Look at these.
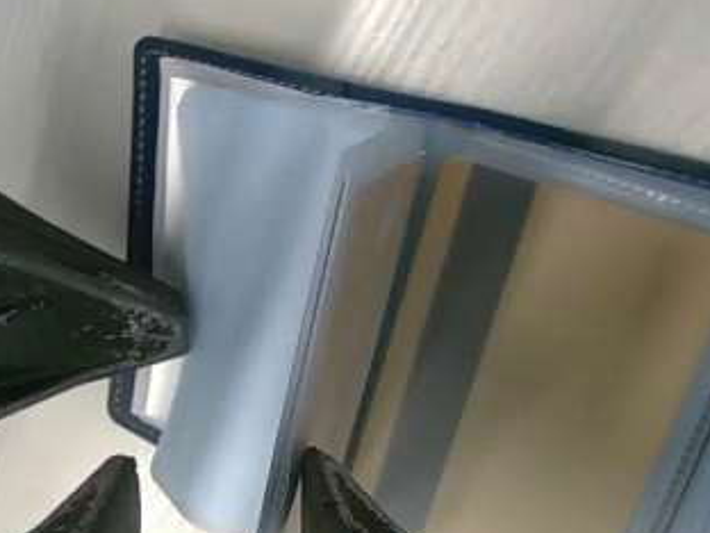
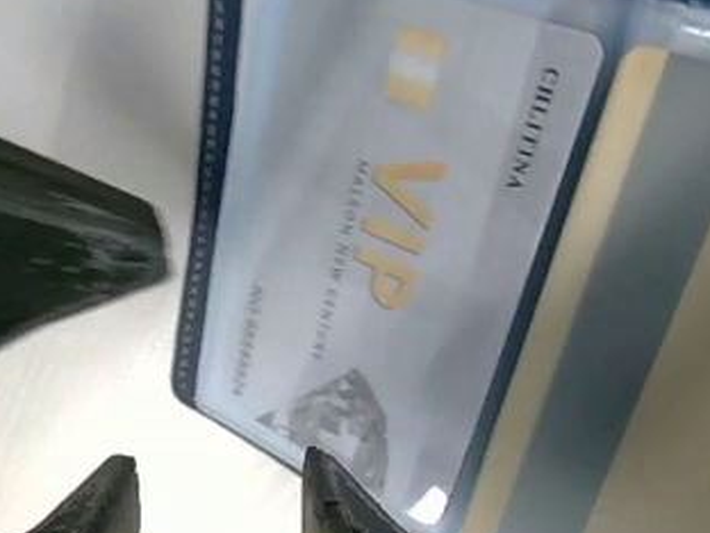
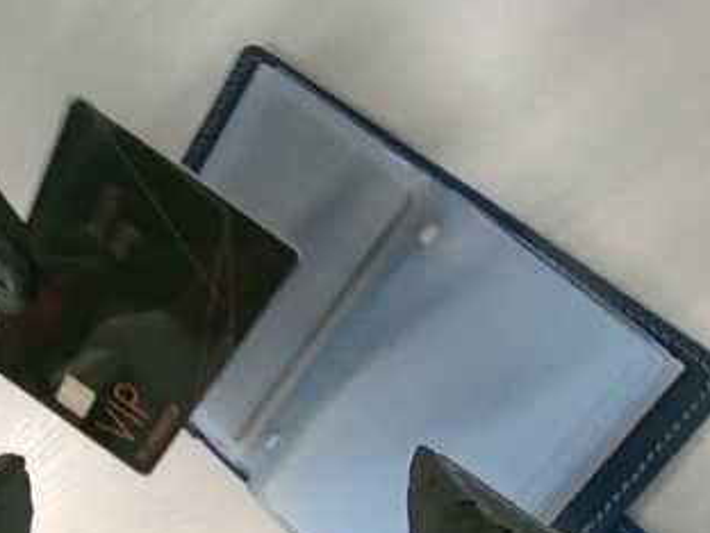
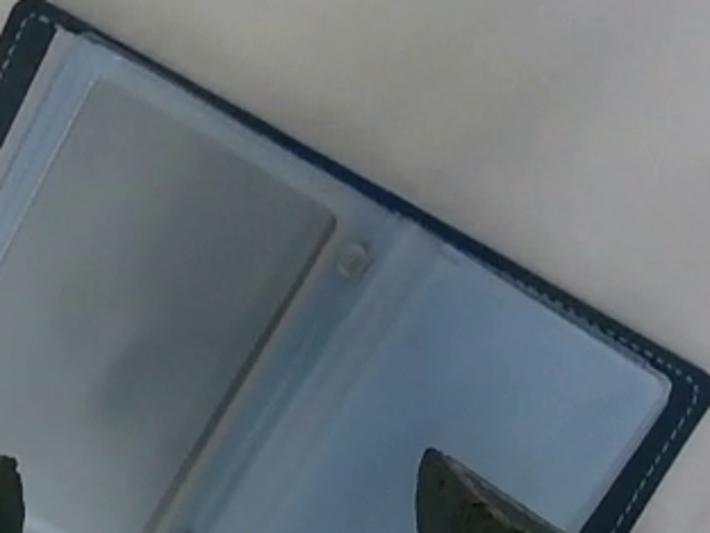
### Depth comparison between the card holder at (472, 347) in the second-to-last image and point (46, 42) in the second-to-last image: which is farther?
It would be point (46, 42) in the second-to-last image.

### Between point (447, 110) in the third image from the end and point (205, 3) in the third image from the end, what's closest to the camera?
Point (447, 110) in the third image from the end sits closer.

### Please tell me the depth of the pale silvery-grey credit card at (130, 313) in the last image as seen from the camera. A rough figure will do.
Estimated at 7 inches.

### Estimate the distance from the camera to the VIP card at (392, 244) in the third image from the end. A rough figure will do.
About 7 inches.

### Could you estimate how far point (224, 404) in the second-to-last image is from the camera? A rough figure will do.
It's about 10 inches away.

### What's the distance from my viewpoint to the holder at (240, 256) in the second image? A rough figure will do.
About 7 inches from the camera.

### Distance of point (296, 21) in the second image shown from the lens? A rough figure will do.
Point (296, 21) in the second image shown sits about 7 inches away.

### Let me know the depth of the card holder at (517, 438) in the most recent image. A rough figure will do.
I'd estimate 7 inches.

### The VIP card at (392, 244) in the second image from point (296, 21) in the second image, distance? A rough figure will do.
Roughly 2 inches.

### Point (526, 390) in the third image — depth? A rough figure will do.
Looks like 8 inches.

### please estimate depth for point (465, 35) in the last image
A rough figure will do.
Close to 7 inches.

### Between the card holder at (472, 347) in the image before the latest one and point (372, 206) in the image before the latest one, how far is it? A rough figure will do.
Close to 2 inches.

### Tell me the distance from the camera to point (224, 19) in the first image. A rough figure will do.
About 8 inches from the camera.

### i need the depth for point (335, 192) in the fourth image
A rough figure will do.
7 inches or so.

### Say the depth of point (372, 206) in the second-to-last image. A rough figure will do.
Point (372, 206) in the second-to-last image sits about 9 inches away.

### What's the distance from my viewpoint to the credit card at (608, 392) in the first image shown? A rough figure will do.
Somewhere near 7 inches.

